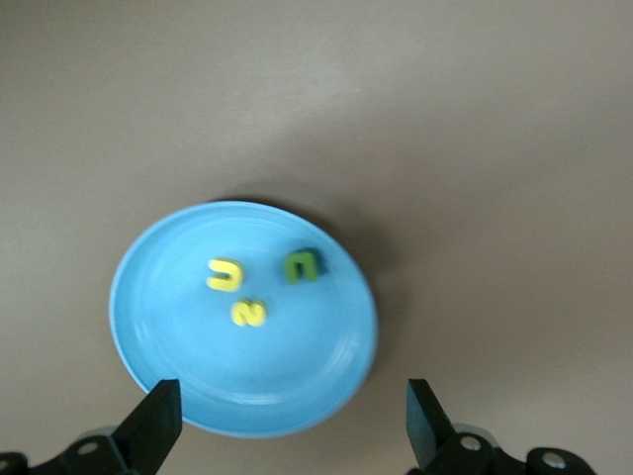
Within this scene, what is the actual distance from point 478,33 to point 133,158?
248 mm

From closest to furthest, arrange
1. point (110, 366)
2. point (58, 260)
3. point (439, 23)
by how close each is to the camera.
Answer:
point (439, 23)
point (58, 260)
point (110, 366)

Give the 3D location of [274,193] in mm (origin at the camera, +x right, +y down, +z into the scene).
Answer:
(-33, -35, 277)

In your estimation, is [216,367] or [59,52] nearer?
[59,52]

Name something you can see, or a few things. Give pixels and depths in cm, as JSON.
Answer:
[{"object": "blue plate", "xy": [158, 341], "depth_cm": 30.2}]

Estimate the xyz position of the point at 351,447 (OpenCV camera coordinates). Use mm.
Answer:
(29, 186, 345)

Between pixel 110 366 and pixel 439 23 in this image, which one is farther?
pixel 110 366

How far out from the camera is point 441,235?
28.4 centimetres

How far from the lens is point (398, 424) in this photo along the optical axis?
1.101 ft

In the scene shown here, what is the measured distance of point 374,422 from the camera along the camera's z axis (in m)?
0.34

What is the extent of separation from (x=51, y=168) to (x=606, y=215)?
1.327 feet

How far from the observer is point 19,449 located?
0.35m

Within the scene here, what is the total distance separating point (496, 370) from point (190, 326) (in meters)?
0.25

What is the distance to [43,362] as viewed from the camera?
0.33m

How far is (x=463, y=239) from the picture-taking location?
0.933ft

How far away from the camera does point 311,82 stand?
255mm

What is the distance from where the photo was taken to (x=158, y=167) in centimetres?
27.3
